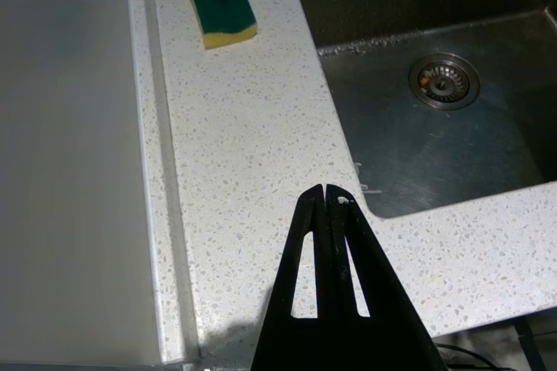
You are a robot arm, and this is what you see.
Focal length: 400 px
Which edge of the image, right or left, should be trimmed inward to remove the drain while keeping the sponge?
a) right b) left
a
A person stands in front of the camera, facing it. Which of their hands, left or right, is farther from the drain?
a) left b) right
b
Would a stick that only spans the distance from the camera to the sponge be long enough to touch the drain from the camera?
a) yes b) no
b
